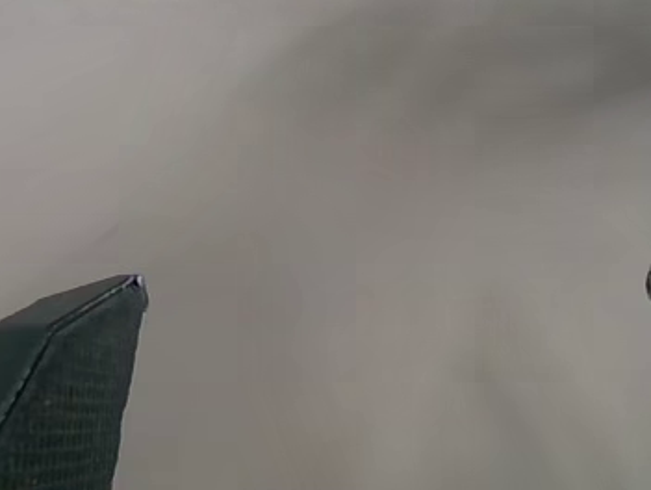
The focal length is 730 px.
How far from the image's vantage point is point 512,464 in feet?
0.45

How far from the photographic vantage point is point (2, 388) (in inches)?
2.65

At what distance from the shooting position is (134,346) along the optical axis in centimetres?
10.2

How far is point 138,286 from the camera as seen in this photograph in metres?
0.10

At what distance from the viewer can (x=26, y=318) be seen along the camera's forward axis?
0.265ft

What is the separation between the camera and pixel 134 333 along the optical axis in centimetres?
10.1
